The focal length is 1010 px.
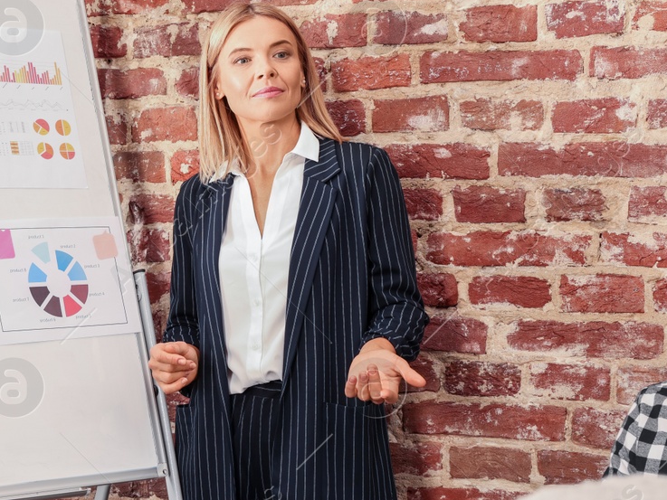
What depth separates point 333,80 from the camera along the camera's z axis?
2175 mm

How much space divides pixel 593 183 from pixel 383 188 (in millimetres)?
440

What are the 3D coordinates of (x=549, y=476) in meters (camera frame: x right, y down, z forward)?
(0.43, 0.45, 2.15)

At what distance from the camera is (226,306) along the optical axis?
195 cm

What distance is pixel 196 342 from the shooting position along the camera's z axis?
2.02 metres

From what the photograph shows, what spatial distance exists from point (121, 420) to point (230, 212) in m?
0.46

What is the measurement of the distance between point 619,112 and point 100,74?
1.11 m

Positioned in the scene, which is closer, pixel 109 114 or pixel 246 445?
pixel 246 445

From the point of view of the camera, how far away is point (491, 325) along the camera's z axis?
2.15 meters

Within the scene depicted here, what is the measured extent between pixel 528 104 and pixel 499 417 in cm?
64

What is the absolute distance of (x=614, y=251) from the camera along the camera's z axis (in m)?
2.10

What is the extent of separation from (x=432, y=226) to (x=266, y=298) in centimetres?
43

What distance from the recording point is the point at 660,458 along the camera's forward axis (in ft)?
5.23

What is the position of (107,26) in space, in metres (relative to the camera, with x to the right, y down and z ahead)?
(-0.52, -0.51, 2.26)

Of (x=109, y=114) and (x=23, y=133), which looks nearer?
(x=23, y=133)

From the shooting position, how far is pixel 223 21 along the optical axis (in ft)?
6.68

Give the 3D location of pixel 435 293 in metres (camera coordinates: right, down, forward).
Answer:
(0.21, 0.09, 2.16)

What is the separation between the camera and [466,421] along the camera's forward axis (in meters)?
2.17

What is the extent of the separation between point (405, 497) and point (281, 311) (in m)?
0.55

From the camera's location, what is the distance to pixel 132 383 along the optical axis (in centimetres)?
196

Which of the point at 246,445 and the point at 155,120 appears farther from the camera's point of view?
the point at 155,120
